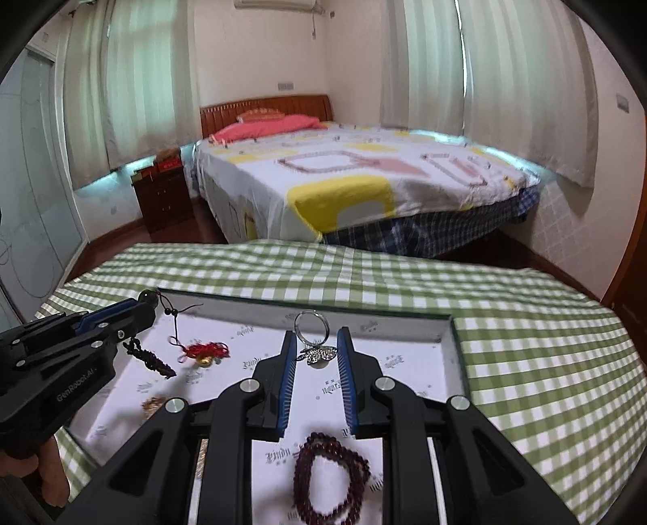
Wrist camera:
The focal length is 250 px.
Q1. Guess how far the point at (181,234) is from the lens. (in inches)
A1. 65.1in.

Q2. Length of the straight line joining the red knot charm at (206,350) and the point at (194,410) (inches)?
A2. 6.2in.

